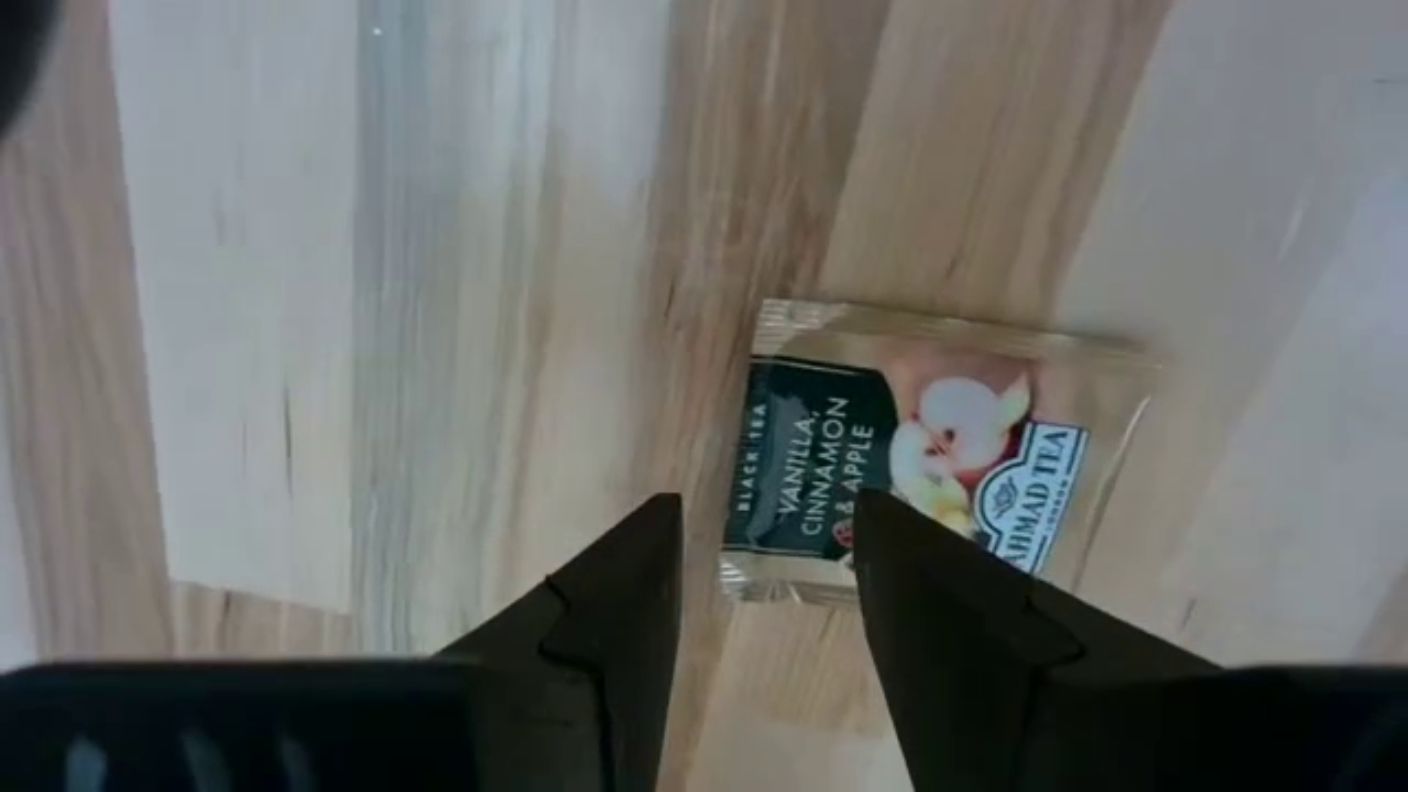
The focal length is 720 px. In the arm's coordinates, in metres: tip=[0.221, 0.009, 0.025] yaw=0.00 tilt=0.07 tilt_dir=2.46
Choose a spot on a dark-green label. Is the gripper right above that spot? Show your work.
Dark-green label: at (819, 410)
Going straight down, the gripper lands at: (768, 448)
Error right in the image ≈ 0.009 m
Error up in the image ≈ 0.008 m
Image right, in the arm's axes = (cos(yaw), sin(yaw)) = (cos(0.00), sin(0.00)) = (1.000, 0.000)
Image up, in the arm's axes = (-sin(yaw), cos(yaw)) = (0.000, 1.000)
Move = error right × image right + error up × image up = 0.009 × (1.000, 0.000) + 0.008 × (0.000, 1.000) = (0.009, 0.008) m
Goal = tip + move = (0.221, 0.009) + (0.009, 0.008) = (0.230, 0.017) m
Distance to move = √(0.009² + 0.008²) = 0.012 m
Lined up (within 0.02 m)? 0.012 < 0.02, so yes
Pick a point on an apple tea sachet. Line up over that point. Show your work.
Apple tea sachet: at (960, 414)
Going straight down, the gripper lands at: (768, 448)
Error right in the image ≈ 0.036 m
Error up in the image ≈ 0.007 m
Image right, in the arm's axes = (cos(yaw), sin(yaw)) = (cos(0.00), sin(0.00)) = (1.000, 0.000)
Image up, in the arm's axes = (-sin(yaw), cos(yaw)) = (0.000, 1.000)
Move = error right × image right + error up × image up = 0.036 × (1.000, 0.000) + 0.007 × (0.000, 1.000) = (0.036, 0.007) m
Goal = tip + move = (0.221, 0.009) + (0.036, 0.007) = (0.257, 0.016) m
Distance to move = √(0.036² + 0.007²) = 0.037 m
Already lined up (within 0.02 m)? 0.037 ≥ 0.02, so no
